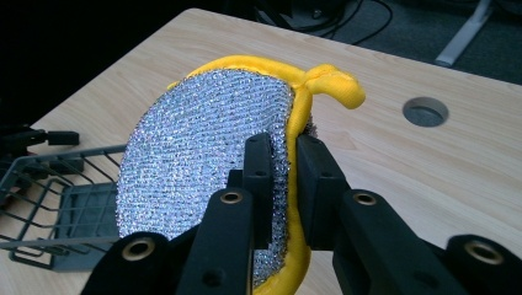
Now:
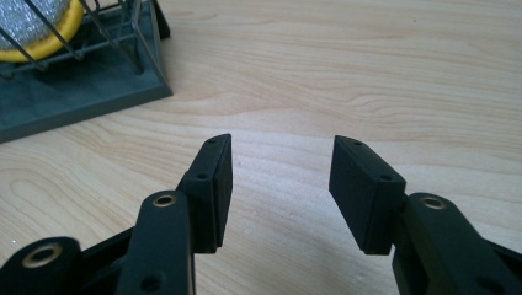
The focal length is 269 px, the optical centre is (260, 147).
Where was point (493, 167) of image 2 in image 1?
out of view
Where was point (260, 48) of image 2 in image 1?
hidden
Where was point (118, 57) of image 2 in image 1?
hidden
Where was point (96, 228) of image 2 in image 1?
out of view
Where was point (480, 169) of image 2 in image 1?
out of view
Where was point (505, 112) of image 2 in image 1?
out of view
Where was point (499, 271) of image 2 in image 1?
on the gripper
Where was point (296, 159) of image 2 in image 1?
out of view
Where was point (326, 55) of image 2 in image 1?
hidden
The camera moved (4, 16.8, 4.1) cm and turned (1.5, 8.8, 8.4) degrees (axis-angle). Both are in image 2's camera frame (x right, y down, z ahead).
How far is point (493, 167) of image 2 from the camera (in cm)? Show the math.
In image 1: out of view, so can't triangulate
Depth by eye ≈ 14.2 cm
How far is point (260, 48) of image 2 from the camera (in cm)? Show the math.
In image 1: hidden, so can't triangulate
Depth by eye ≈ 23.1 cm
